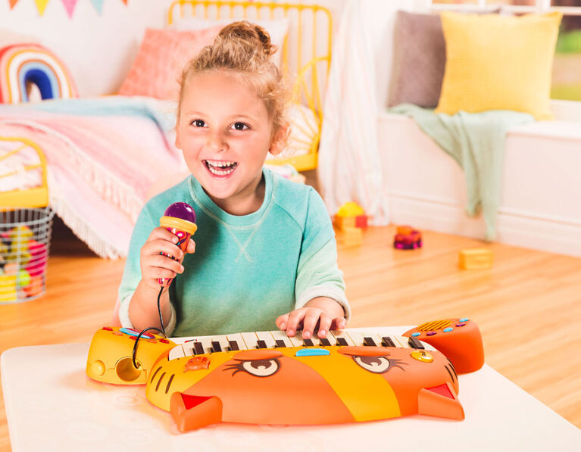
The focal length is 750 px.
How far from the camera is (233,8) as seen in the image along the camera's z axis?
4.01 m

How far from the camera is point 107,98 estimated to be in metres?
3.24

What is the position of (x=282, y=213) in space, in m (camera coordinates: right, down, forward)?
(-0.01, -0.02, 1.11)

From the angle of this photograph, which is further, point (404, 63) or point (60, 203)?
point (404, 63)

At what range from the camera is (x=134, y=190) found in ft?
9.05

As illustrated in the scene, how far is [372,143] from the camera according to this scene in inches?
136

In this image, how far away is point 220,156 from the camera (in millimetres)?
981

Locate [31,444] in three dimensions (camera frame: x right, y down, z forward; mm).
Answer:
(-202, 170, 589)

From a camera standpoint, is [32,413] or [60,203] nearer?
[32,413]

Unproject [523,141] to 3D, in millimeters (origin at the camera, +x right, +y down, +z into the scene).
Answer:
(928, -335, 3008)

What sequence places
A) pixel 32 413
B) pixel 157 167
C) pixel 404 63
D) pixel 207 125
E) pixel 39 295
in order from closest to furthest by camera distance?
pixel 32 413
pixel 207 125
pixel 39 295
pixel 157 167
pixel 404 63

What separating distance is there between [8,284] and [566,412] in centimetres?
164

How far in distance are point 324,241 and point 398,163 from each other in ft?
7.88

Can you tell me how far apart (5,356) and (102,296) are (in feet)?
5.25

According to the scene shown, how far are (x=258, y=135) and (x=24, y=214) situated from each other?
7.04ft

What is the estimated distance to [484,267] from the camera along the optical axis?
2742 millimetres

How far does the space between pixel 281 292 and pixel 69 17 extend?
314 cm

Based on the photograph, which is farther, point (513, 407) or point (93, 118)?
point (93, 118)

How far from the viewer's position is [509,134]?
303 centimetres

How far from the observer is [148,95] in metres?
3.68

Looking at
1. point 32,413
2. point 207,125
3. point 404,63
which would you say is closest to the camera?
point 32,413

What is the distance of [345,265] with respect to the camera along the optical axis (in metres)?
2.76

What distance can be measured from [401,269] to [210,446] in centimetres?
216
